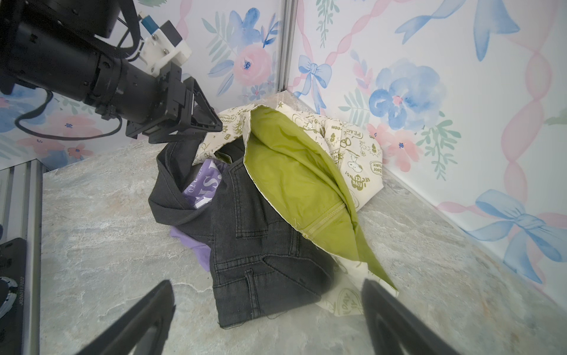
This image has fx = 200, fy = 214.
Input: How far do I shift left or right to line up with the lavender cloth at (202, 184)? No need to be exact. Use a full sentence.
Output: Relative to the jaws, the side-to-side position of the lavender cloth at (202, 184) is 125 millimeters left.
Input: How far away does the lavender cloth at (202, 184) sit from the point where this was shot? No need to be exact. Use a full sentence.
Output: The lavender cloth at (202, 184) has a depth from the camera of 389 millimeters.
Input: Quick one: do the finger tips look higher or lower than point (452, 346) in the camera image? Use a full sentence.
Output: In the camera image, the finger tips appear higher than point (452, 346).
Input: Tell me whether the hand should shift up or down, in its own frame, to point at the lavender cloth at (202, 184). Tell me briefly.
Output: It's down in the gripper's frame.
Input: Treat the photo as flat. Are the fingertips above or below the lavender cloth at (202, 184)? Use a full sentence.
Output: The fingertips appear below the lavender cloth at (202, 184) in the photo.
